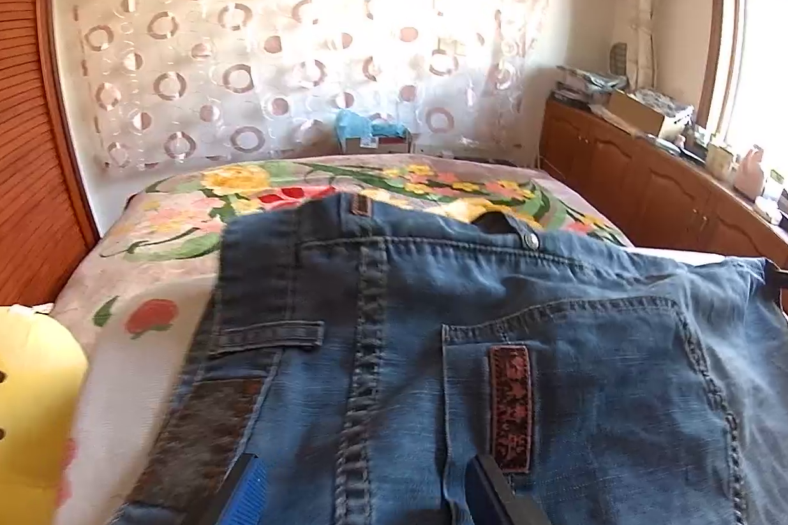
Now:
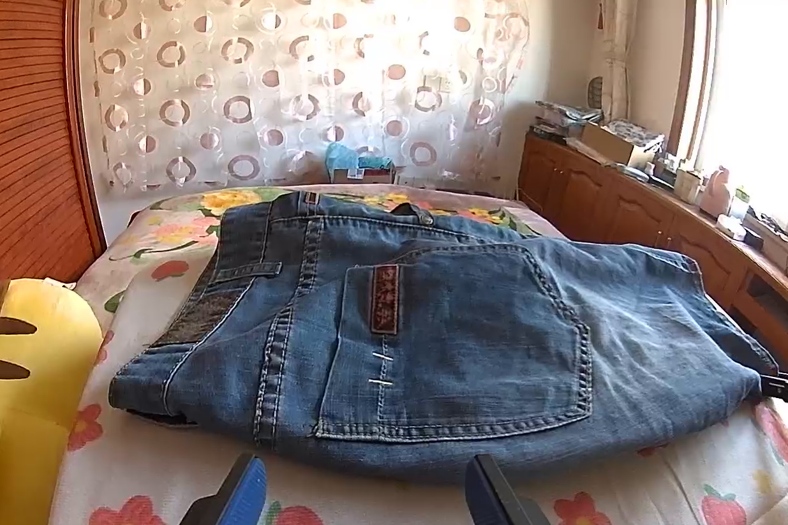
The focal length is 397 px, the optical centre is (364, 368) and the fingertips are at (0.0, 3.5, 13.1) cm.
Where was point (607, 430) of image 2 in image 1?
out of view
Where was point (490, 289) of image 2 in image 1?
[643, 376]
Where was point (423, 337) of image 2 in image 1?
[564, 472]
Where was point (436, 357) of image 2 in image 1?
[586, 508]
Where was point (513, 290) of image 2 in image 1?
[667, 372]
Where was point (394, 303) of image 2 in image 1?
[527, 422]
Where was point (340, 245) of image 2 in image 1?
[417, 291]
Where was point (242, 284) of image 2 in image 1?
[263, 363]
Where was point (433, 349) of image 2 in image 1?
[581, 494]
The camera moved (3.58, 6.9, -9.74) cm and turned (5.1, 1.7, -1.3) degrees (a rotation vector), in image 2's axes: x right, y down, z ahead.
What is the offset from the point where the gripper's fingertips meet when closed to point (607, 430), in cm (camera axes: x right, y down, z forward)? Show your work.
In image 1: out of view, so can't triangulate
Depth ≈ 16.8 cm
Right of the camera ≈ 12.1 cm
Down from the camera ≈ 3.1 cm
Offset = (right, down, depth) - fingertips = (12.1, 3.1, 16.8) - (0.0, 3.5, 13.1) = (12.1, -0.4, 3.7) cm
Between the fingers? no
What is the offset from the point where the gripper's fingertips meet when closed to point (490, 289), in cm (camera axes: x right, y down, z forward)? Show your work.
In image 1: (643, 376)
Lens distortion: too large to triangulate
Depth ≈ 23.7 cm
Right of the camera ≈ 8.0 cm
Down from the camera ≈ -4.9 cm
Offset = (right, down, depth) - fingertips = (8.0, -4.9, 23.7) - (0.0, 3.5, 13.1) = (8.0, -8.4, 10.6) cm
Between the fingers? no
